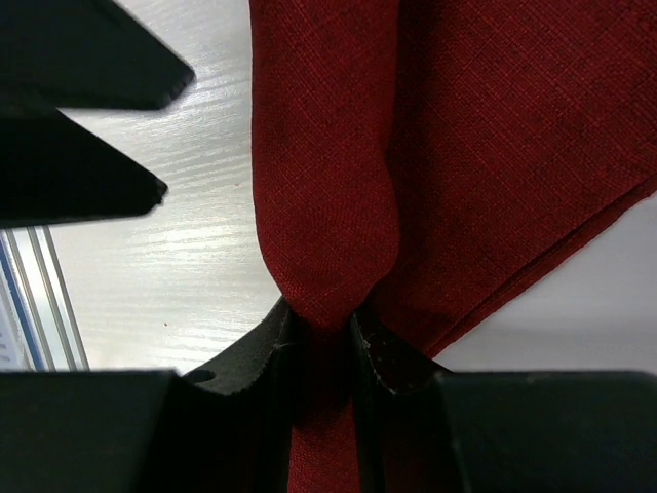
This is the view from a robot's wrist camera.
Guess how far the white table seen at (205, 185) is from the lens.
17.7 cm
How far off is the napkin seen at (339, 154) from whoever took this picture?
11.6 cm
depth of pixel (87, 120)
20.5 cm
What's the range from the camera to pixel (552, 70)?
10.5 cm
Pick the farther one: pixel (322, 404) or pixel (655, 160).
pixel (322, 404)
Could you estimate how far pixel (264, 315) is from the camera?
18.0 cm
